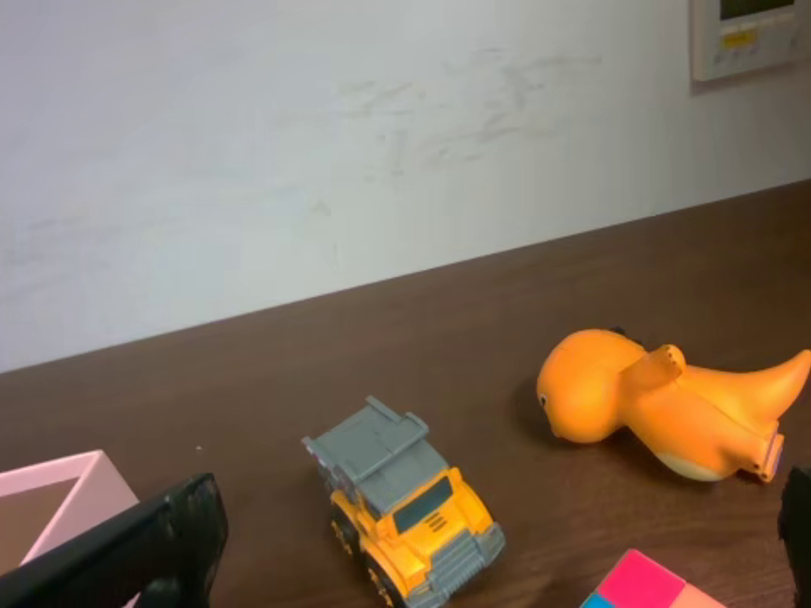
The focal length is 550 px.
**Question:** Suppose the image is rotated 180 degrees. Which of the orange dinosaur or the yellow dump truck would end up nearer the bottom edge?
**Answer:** the orange dinosaur

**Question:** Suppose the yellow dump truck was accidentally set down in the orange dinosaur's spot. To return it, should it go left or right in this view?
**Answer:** left

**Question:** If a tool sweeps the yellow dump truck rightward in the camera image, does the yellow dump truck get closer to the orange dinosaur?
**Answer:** yes

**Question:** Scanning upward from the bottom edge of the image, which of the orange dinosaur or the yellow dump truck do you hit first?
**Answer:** the yellow dump truck

